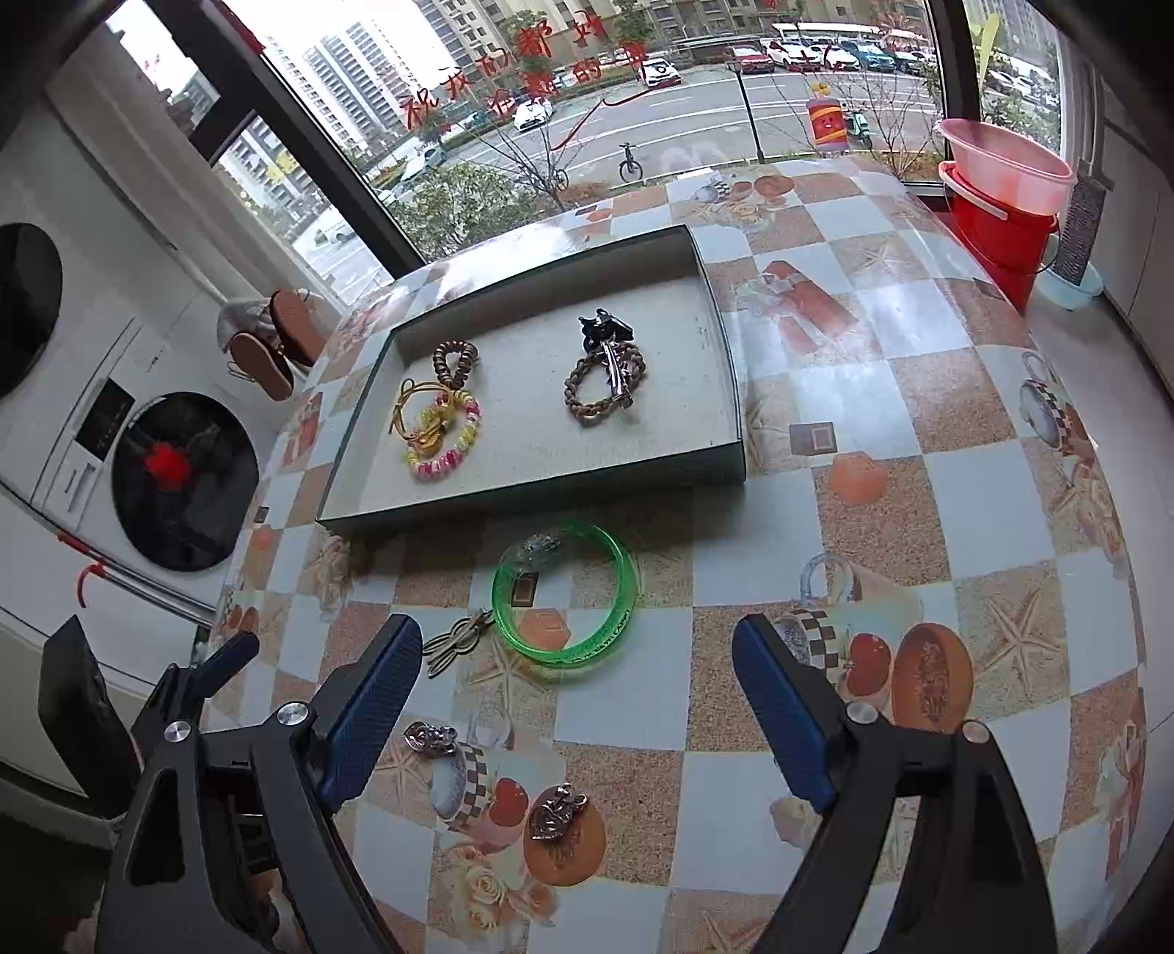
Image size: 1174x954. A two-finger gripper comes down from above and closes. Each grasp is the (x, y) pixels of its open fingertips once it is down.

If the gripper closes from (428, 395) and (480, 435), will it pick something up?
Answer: Yes

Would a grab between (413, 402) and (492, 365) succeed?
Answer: Yes

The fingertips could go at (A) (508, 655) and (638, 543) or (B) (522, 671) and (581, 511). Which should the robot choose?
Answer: A

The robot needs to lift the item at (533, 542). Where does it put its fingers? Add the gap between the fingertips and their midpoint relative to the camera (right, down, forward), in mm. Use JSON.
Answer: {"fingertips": [[500, 644], [636, 539]], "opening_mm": 88, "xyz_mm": [-4, 46, 222]}

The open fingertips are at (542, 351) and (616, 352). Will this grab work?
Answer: No

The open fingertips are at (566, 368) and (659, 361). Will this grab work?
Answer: Yes

